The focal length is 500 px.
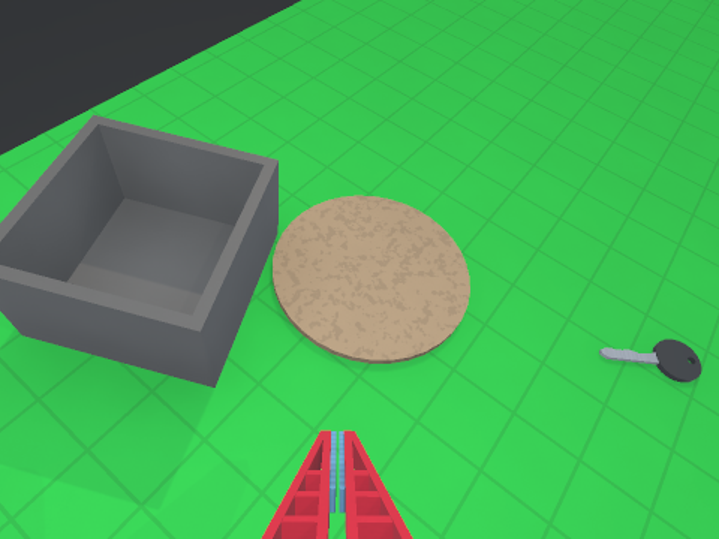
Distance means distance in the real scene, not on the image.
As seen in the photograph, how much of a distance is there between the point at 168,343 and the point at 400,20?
13.65 inches

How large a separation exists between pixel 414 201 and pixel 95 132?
6.81 inches

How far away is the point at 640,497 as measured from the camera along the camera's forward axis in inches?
8.49

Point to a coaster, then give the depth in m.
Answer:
[370, 279], 0.256 m

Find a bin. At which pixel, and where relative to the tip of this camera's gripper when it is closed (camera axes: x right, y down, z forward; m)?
[137,247], offset (-0.108, -0.057, 0.116)

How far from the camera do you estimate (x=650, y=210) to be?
1.055 ft

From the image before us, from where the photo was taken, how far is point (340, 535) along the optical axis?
190 millimetres

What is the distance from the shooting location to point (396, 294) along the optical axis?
9.95 inches

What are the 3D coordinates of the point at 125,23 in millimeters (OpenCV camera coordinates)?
(-960, -1006, 1980)

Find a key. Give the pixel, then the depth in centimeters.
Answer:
(664,358), 25.4 centimeters

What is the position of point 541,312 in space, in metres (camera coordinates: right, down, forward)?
(0.094, 0.022, 0.264)

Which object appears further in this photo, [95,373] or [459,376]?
[459,376]

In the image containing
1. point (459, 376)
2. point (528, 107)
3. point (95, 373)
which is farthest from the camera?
point (528, 107)

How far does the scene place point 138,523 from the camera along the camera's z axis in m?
0.182

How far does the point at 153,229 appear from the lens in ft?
0.839

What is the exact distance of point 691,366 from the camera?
0.254m

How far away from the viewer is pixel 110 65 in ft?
5.954

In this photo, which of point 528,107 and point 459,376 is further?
point 528,107

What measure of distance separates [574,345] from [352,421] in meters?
0.121

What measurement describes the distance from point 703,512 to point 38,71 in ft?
7.127
